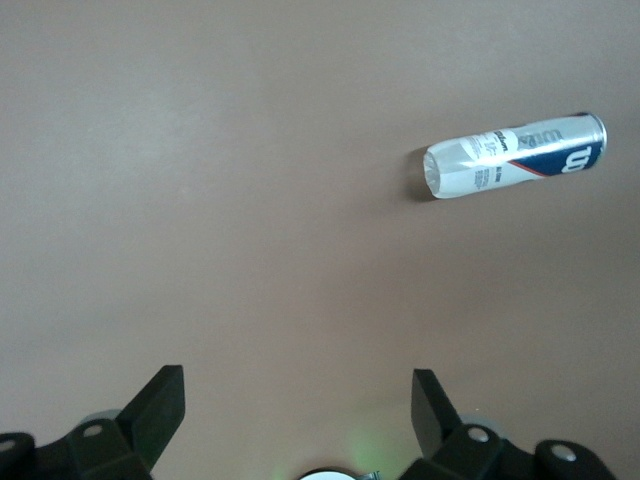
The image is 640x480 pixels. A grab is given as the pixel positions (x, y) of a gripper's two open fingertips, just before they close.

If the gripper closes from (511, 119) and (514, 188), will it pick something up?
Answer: Yes

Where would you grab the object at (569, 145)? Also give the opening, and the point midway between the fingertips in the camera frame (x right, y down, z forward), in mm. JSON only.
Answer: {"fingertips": [[508, 120], [512, 188]], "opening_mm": 90, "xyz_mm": [246, -117, 505]}

